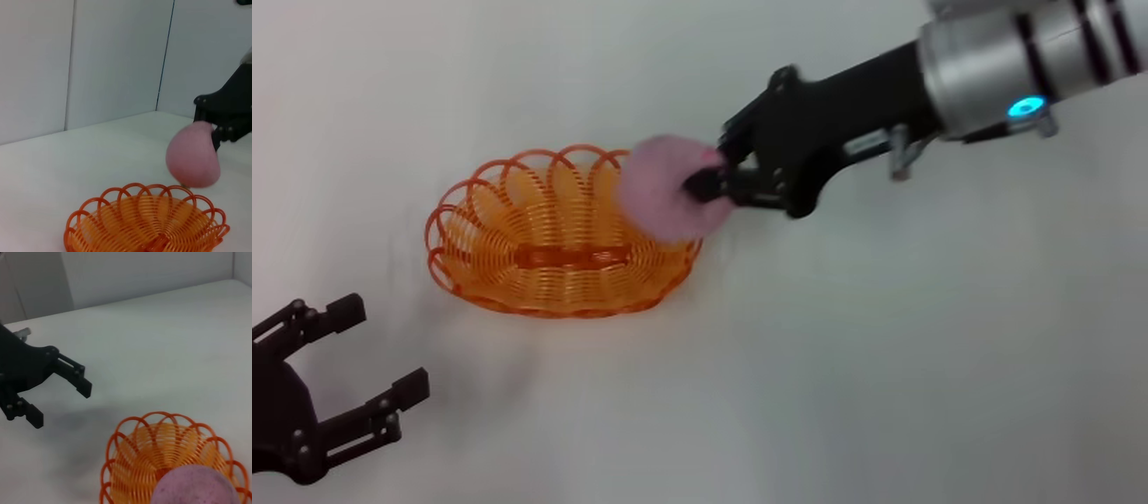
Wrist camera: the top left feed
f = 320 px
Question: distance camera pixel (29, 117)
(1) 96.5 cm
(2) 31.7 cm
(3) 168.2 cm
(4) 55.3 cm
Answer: (4)

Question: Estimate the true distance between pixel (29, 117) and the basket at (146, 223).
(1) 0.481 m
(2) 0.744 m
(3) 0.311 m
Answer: (3)

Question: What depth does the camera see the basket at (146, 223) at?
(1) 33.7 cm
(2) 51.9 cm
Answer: (1)

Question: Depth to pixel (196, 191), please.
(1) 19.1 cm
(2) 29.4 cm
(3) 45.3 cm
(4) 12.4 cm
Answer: (3)

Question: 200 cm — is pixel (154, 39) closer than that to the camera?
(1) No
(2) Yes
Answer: (2)

